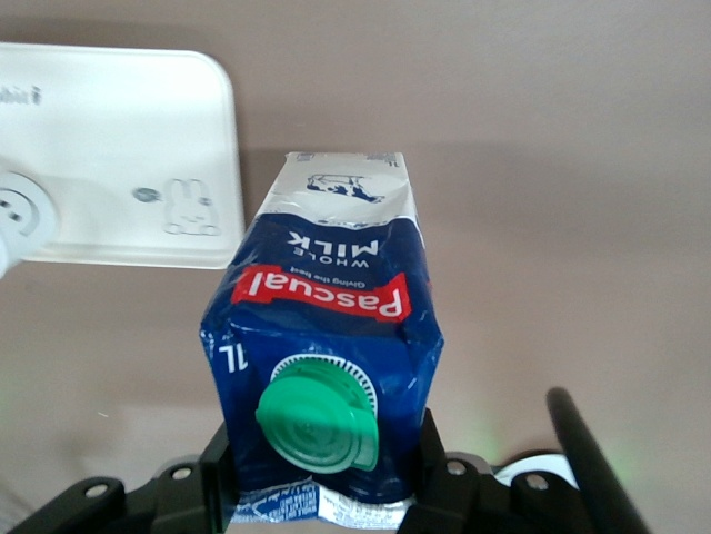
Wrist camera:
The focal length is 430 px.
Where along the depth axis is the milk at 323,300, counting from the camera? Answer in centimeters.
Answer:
Roughly 13.0 centimeters
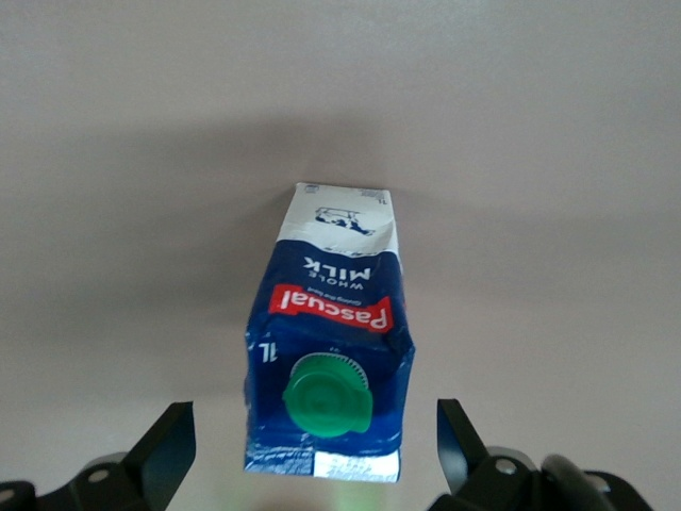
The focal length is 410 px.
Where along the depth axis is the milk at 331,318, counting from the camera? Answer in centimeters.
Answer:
Roughly 18.0 centimeters
